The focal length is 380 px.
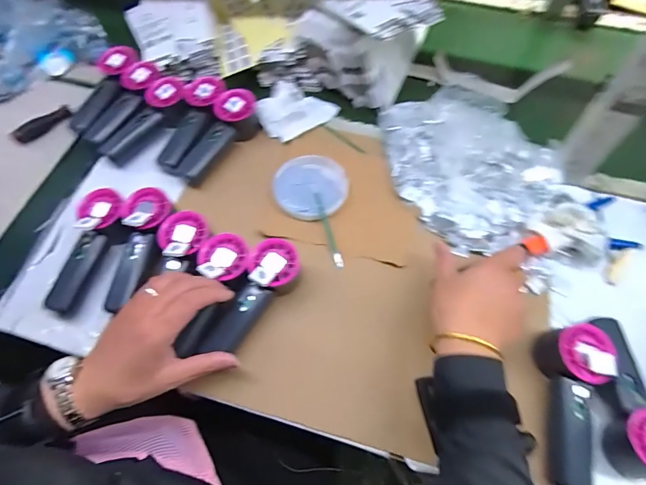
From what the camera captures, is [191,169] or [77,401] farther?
[191,169]

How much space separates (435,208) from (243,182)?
29.4 centimetres

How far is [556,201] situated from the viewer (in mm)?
503

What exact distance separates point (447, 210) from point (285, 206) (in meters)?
0.22

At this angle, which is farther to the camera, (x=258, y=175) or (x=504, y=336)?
(x=258, y=175)

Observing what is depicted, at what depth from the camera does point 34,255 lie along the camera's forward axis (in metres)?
0.51

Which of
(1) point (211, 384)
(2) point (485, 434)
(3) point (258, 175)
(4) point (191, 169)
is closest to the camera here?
(2) point (485, 434)

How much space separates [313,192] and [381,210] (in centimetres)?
10.0

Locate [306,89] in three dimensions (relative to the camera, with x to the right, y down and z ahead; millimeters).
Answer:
(-29, -268, 662)

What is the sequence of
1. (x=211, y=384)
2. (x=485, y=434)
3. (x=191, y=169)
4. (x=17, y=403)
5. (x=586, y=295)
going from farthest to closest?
1. (x=191, y=169)
2. (x=586, y=295)
3. (x=211, y=384)
4. (x=17, y=403)
5. (x=485, y=434)

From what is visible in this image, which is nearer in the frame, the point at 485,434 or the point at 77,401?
the point at 485,434

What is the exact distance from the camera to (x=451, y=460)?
0.951 ft

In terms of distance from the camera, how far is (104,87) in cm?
60.6

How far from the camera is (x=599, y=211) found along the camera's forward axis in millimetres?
516

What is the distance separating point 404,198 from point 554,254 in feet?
0.68

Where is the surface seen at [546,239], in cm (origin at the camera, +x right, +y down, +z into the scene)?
(28.4, -0.4, 47.1)

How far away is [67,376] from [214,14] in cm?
67.1

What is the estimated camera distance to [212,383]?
423mm

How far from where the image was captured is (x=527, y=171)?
1.708 feet

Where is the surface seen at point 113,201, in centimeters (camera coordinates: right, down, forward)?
(-26.1, -5.2, 48.1)

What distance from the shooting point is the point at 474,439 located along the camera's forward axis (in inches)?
11.30

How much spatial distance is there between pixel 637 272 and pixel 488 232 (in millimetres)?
198

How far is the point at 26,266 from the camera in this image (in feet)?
1.64
